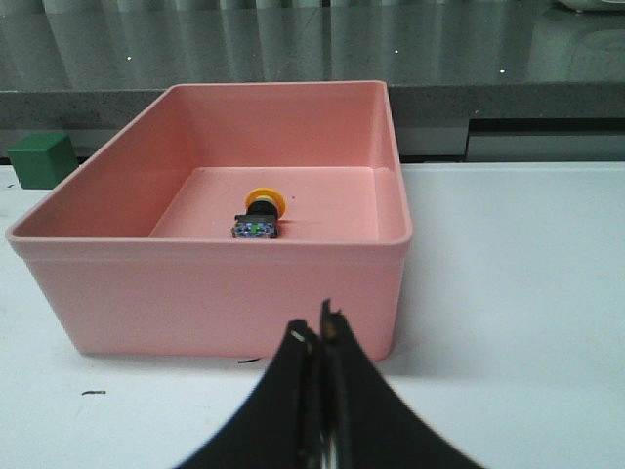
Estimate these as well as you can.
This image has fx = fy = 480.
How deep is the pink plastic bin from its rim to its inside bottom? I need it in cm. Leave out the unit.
9.7
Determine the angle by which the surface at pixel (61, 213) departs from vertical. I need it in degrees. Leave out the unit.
5
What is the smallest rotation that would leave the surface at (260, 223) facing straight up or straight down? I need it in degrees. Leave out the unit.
7
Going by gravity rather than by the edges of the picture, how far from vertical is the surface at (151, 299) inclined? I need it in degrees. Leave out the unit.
3
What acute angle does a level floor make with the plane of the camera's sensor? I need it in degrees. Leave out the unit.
57
